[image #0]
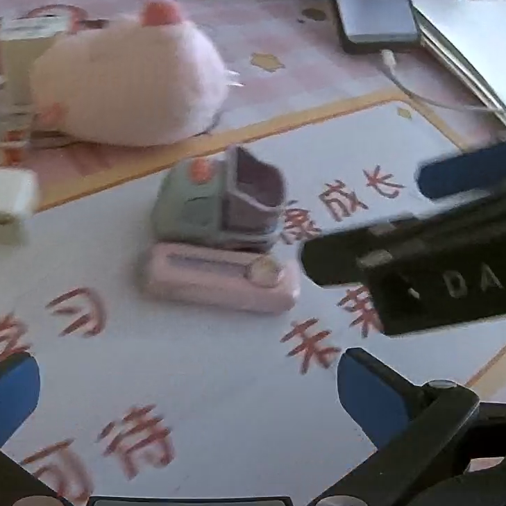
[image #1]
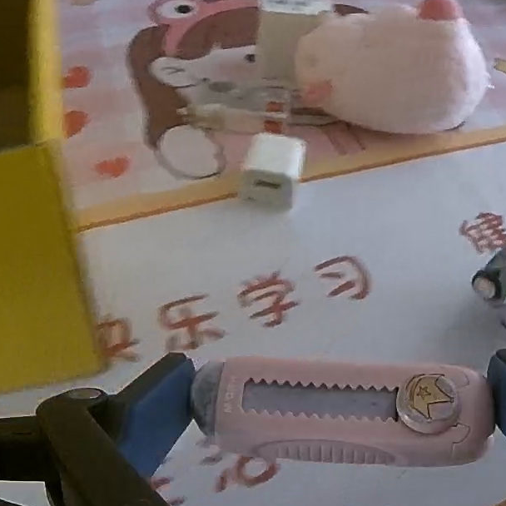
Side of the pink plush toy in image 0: left.
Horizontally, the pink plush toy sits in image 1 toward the right.
